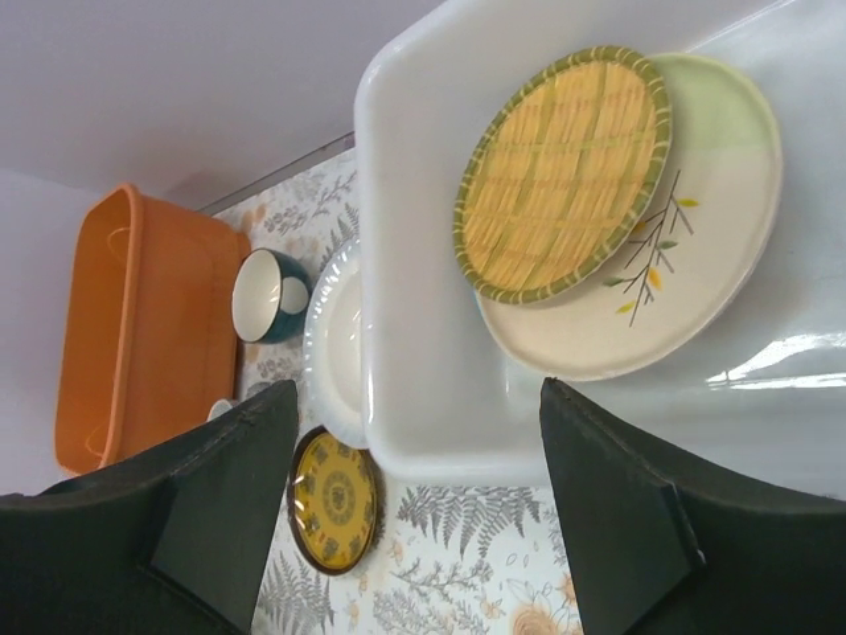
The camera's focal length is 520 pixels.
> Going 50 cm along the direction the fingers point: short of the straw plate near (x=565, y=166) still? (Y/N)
N
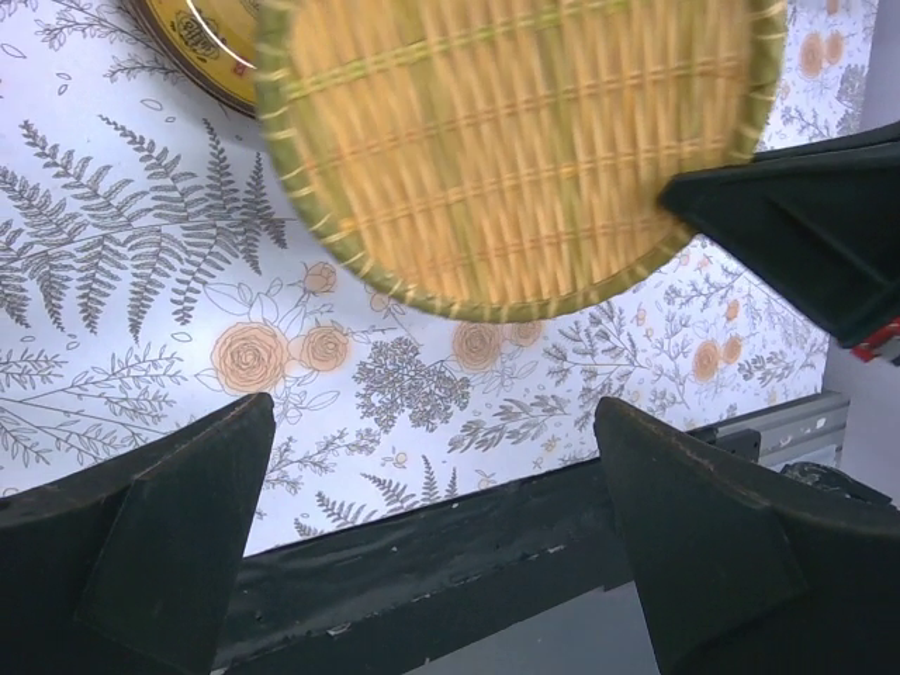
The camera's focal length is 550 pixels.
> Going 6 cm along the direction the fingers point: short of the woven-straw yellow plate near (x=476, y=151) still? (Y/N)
Y
